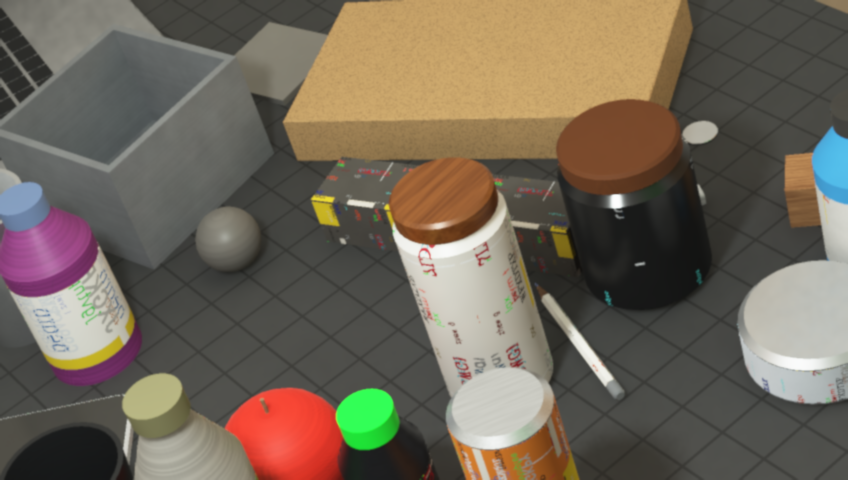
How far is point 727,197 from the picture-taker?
1174mm

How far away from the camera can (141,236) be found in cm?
125.0

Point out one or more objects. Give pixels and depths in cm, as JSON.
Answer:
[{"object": "pencil", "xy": [581, 345], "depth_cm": 110.0}, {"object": "ball", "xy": [228, 239], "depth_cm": 121.4}]

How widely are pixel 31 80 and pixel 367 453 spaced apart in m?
0.615

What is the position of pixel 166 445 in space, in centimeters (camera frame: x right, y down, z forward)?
(-12.3, 9.9, 90.5)

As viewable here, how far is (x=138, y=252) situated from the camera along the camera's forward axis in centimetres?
126.4

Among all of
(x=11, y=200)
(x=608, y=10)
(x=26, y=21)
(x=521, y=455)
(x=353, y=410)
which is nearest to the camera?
(x=521, y=455)

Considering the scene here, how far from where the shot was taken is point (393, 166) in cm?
122.1

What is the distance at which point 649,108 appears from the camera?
108.6 centimetres

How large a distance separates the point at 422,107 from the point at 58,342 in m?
0.288

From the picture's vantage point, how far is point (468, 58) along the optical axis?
50.93 inches

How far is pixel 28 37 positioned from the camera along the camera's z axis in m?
1.513

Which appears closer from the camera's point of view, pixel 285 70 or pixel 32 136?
pixel 32 136

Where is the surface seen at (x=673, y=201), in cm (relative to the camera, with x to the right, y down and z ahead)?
(14.1, -2.2, 106.7)

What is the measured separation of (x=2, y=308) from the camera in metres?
1.213

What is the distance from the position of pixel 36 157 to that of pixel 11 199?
5.21 inches

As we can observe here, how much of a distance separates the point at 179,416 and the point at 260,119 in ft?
1.458

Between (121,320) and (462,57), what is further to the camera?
(462,57)
